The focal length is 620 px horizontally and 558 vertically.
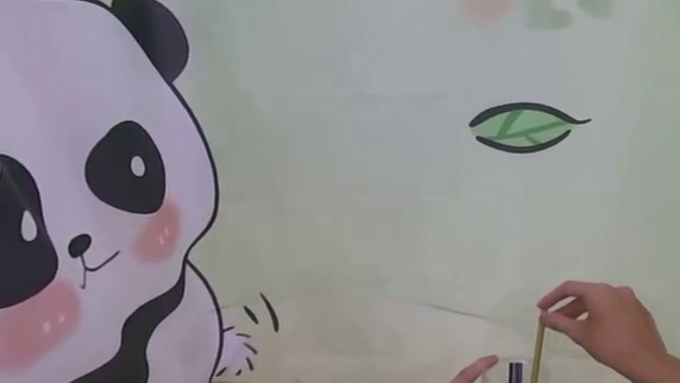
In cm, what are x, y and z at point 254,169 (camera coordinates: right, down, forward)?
(-10.6, -3.0, 82.9)

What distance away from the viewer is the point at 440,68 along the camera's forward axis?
721 mm

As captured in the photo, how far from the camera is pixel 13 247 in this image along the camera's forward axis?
1.777ft

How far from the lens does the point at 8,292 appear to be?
0.539m

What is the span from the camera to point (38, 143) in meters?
0.617

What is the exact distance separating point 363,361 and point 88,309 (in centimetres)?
38.6

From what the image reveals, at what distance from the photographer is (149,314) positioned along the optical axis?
786 millimetres

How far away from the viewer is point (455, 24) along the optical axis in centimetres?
70.1

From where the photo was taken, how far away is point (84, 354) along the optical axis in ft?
2.156

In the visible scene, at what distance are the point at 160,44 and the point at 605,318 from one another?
0.590 meters

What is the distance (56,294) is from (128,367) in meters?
0.182

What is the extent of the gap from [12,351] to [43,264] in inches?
3.18

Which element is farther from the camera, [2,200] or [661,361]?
[2,200]

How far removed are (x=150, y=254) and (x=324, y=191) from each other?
0.220 metres

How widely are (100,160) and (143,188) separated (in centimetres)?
8.3

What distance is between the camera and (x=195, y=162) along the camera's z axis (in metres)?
0.825

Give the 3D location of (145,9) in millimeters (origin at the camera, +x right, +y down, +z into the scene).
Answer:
(-205, -219, 730)

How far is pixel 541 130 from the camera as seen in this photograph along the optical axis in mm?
711

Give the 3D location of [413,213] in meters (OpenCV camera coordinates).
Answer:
(0.094, 0.031, 0.781)
